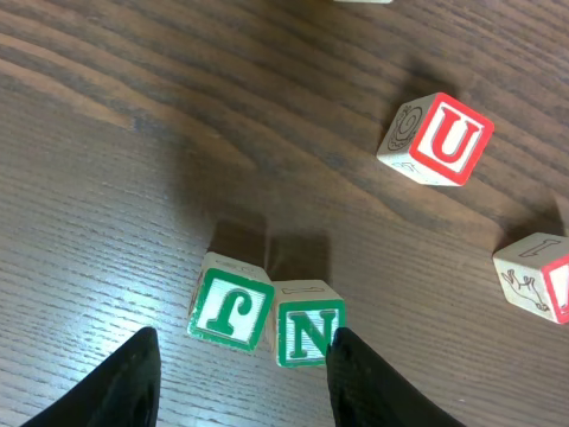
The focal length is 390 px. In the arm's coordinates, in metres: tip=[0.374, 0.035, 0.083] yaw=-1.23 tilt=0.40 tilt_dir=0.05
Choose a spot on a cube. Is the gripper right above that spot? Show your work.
Cube: pixel (231, 300)
Spot straight below the gripper: (219, 286)
Error right in the picture ≈ 0.004 m
Error up in the picture ≈ -0.006 m
Picture right, in the arm's axes = (cos(yaw), sin(yaw)) = (cos(-1.23), sin(-1.23)) = (0.334, -0.942)
Picture up, in the arm's axes = (-sin(yaw), cos(yaw)) = (0.942, 0.334)
Move = error right · picture right + error up · picture up = 0.004 · (0.334, -0.942) + (-0.006) · (0.942, 0.334) = (-0.004, -0.006) m
Target = tip + move = (0.374, 0.035) + (-0.004, -0.006) = (0.370, 0.029) m
Distance to move = √((-0.004)² + (-0.006)²) = 0.007 m
Lined up (within 0.02 m)? 0.007 < 0.02, so yes
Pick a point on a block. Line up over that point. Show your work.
Block: pixel (440, 134)
Spot straight below the gripper: (219, 286)
Error right in the picture ≈ 0.091 m
Error up in the picture ≈ 0.063 m
Picture right, in the arm's axes = (cos(yaw), sin(yaw)) = (cos(-1.23), sin(-1.23)) = (0.334, -0.942)
Picture up, in the arm's axes = (-sin(yaw), cos(yaw)) = (0.942, 0.334)
Move = error right · picture right + error up · picture up = 0.091 · (0.334, -0.942) + 0.063 · (0.942, 0.334) = (0.090, -0.065) m
Target = tip + move = (0.374, 0.035) + (0.090, -0.065) = (0.464, -0.030) m
Distance to move = √(0.090² + (-0.065)²) = 0.111 m
Lined up before the move (within 0.02 m)? 0.111 ≥ 0.02, so no
